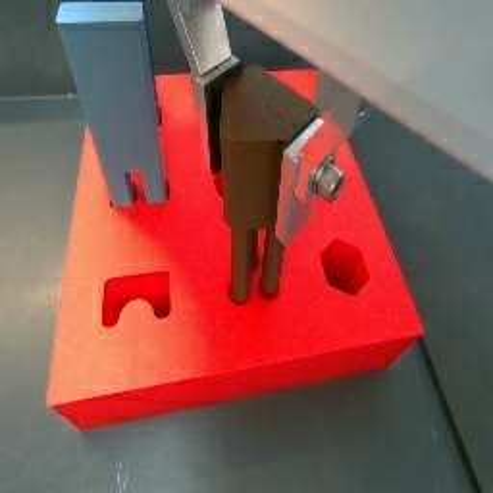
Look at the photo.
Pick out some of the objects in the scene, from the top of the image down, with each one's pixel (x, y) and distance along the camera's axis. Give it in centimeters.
blue-gray plastic block: [104, 43], 15.1 cm
red block with holes: [149, 324], 18.4 cm

